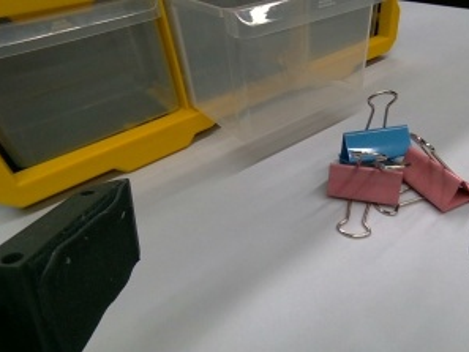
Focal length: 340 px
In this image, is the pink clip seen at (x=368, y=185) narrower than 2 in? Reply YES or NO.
YES.
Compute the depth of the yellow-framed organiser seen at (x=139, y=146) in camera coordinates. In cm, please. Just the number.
24.2
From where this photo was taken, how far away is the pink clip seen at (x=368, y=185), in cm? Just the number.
19.9
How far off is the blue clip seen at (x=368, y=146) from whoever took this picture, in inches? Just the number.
8.5
